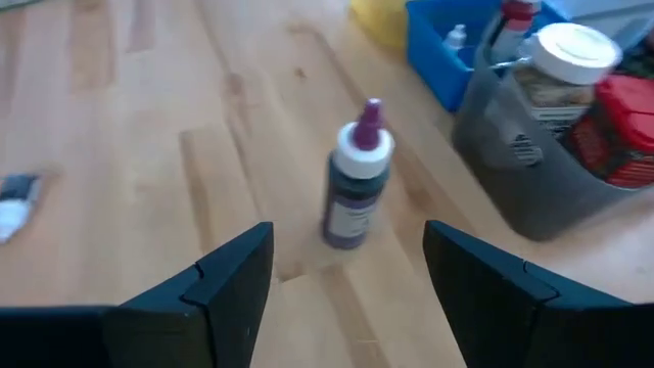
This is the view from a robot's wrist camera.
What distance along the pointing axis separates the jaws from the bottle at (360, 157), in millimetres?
It's 57 mm.
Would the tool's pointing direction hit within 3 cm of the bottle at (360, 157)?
Yes.
